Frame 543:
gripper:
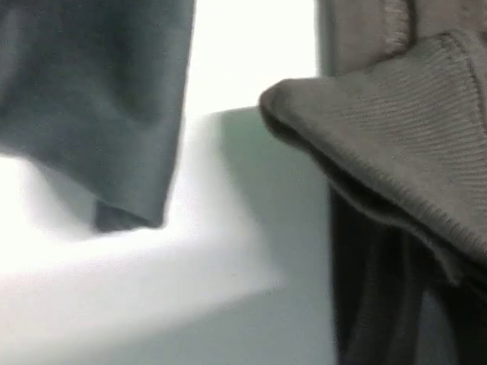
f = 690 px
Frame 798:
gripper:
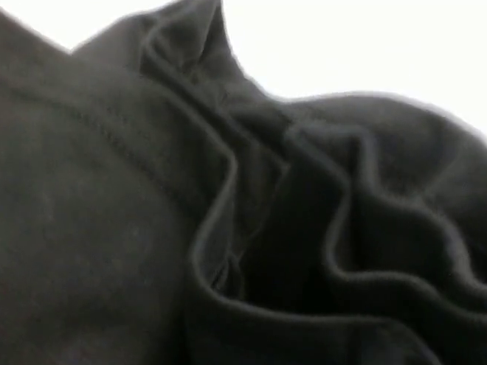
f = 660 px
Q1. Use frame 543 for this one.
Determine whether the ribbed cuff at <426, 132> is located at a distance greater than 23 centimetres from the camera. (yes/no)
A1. no

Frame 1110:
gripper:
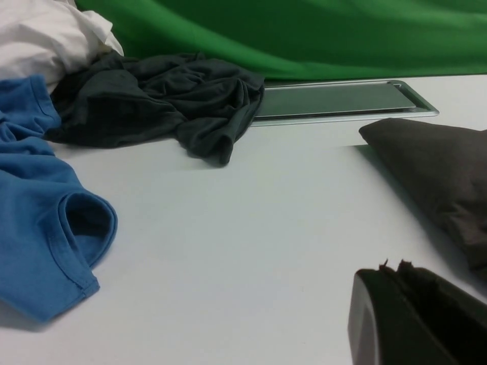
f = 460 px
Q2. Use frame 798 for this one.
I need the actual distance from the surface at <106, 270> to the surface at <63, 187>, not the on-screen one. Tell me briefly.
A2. Somewhere around 4 centimetres.

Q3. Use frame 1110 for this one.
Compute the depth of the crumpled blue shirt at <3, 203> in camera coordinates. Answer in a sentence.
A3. It's about 33 centimetres away.

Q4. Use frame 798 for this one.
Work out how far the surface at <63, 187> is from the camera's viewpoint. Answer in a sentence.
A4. I'd estimate 23 centimetres.

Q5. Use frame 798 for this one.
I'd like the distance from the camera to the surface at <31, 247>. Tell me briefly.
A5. Maybe 21 centimetres.

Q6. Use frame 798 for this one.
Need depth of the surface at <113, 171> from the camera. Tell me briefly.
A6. Maybe 24 centimetres.

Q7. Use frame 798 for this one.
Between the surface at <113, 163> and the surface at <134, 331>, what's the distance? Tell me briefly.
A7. Roughly 7 centimetres.

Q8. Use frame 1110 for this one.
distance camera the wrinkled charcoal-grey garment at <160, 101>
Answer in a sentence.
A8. The wrinkled charcoal-grey garment at <160, 101> sits about 52 centimetres away.

